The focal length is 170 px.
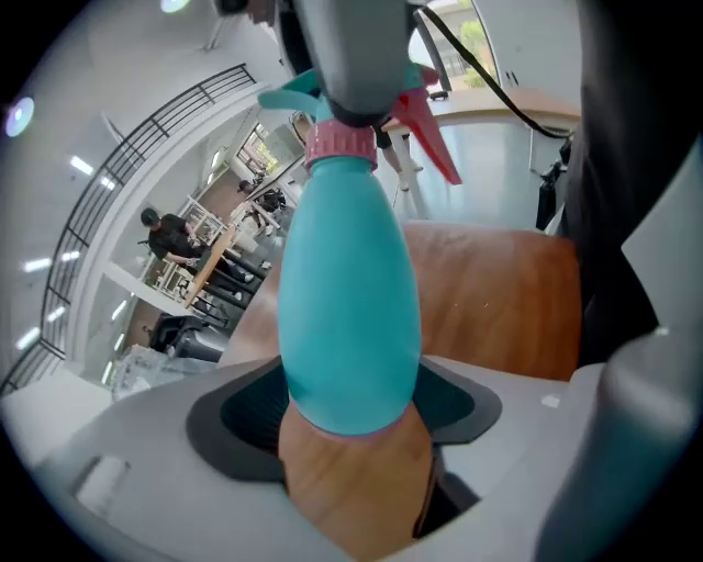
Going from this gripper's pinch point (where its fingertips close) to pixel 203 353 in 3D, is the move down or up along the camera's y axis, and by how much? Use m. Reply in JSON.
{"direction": "down", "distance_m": 0.622}

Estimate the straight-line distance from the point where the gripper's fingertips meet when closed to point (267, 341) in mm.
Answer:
271

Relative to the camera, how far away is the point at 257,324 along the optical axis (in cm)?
34.8

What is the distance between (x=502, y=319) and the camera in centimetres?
13.1

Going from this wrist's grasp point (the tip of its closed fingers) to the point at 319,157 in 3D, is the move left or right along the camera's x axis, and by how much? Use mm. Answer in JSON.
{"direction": "left", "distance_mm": 21}

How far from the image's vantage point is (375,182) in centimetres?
6.2

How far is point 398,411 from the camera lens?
0.063m

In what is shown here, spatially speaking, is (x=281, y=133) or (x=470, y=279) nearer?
(x=470, y=279)

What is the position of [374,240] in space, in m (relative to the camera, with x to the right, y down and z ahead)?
(0.008, -0.012, 0.056)

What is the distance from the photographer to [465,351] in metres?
0.138

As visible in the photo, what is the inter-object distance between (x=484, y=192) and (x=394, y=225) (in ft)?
5.474

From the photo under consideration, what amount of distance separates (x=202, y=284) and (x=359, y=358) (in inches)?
64.26

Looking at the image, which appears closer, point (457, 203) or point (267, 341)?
point (267, 341)

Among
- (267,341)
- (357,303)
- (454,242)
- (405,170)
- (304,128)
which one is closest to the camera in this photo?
(357,303)

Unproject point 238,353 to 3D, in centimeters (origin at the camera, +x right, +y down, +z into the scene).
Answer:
(-26.5, 19.0, 32.9)

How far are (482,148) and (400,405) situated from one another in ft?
8.279

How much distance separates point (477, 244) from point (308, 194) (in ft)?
0.747

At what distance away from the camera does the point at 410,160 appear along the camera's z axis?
857 mm

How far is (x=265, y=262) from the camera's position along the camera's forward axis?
2372 millimetres

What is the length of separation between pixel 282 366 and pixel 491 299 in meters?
0.202

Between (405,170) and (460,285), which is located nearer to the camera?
(460,285)

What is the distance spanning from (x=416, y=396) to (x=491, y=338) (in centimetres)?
12.3

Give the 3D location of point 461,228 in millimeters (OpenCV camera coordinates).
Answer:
(166, -69, 215)

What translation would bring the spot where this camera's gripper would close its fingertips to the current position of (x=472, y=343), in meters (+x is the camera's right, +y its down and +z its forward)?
(0.116, 0.016, 0.028)

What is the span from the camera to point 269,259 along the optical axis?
235.4 cm

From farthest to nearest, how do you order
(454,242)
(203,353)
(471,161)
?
(471,161)
(203,353)
(454,242)

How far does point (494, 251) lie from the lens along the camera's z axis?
170 mm
